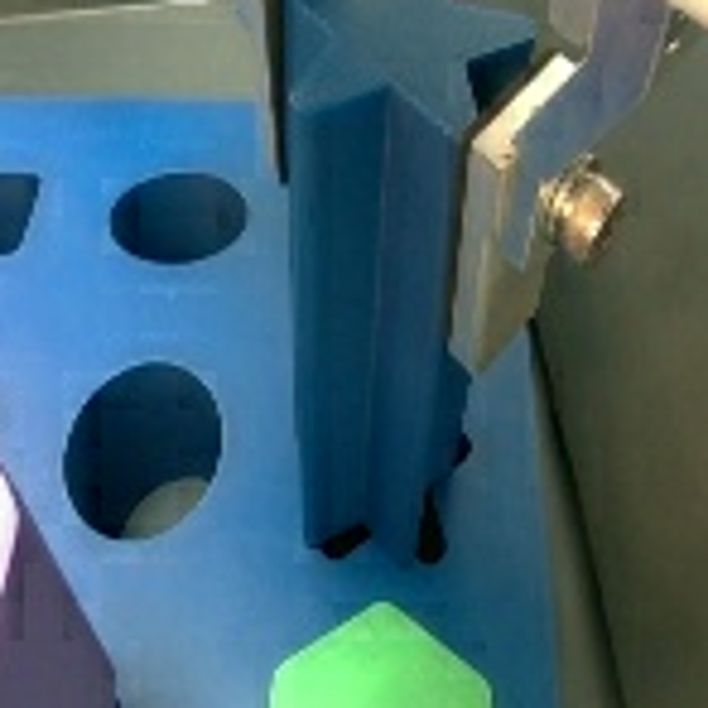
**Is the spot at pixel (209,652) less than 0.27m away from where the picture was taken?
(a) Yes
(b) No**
(a)

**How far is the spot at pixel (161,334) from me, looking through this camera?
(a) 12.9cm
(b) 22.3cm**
(b)

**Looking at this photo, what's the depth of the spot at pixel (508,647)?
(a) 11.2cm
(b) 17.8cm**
(b)

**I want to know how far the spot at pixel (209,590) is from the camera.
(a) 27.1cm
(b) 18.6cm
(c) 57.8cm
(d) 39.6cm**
(b)

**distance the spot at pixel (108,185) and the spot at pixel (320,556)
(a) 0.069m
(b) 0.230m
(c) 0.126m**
(c)

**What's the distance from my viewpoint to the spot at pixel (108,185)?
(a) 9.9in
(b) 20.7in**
(a)

